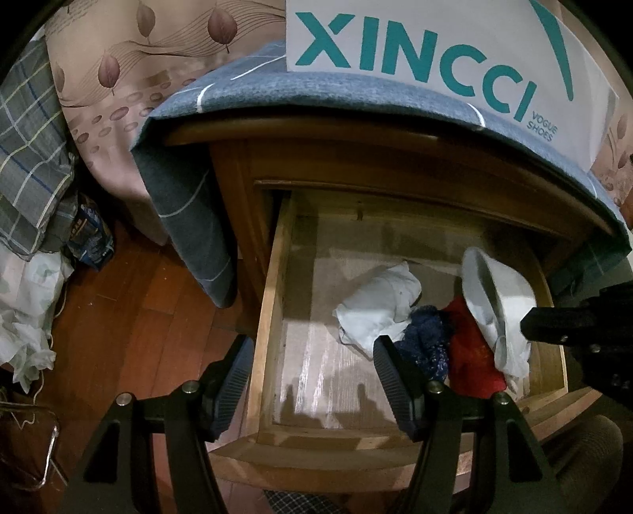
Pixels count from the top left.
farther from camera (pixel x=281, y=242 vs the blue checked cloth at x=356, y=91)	pixel x=281, y=242
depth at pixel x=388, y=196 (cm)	18
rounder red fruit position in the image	not in frame
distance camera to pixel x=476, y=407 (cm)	6
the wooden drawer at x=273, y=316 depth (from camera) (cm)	21
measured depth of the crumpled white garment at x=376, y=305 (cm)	23
